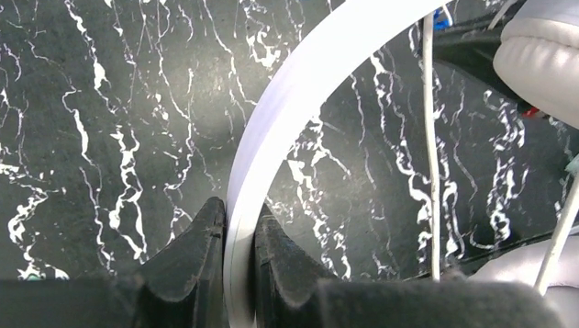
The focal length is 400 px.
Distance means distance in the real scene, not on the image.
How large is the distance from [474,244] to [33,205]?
1.816ft

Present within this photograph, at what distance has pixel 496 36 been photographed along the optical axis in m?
0.274

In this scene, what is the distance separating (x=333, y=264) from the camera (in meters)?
0.509

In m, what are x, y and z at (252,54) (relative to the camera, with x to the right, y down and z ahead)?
(-0.043, -0.126, 0.457)

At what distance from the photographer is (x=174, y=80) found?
1.431 feet

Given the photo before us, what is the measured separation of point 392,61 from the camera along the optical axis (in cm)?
50.3

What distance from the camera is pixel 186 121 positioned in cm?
44.4

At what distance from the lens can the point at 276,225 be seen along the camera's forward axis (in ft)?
0.375

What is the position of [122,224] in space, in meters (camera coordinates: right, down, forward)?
(-0.191, 0.070, 0.437)

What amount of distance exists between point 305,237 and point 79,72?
32.4 centimetres

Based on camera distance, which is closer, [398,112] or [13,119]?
[13,119]

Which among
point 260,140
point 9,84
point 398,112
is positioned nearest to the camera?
point 260,140

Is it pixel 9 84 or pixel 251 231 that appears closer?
pixel 251 231

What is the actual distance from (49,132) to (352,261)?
39.2 centimetres

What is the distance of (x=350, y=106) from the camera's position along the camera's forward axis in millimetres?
494

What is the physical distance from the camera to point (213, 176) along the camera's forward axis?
18.05 inches

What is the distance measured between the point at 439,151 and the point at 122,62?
1.324 ft

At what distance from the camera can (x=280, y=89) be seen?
0.346 ft

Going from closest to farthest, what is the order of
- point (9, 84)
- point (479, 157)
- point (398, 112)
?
point (9, 84) → point (398, 112) → point (479, 157)

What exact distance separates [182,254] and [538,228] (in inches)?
24.30

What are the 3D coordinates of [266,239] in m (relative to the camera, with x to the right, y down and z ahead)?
(-0.006, 0.019, 0.101)

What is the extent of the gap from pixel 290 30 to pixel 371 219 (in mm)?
252

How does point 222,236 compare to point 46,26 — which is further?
point 46,26
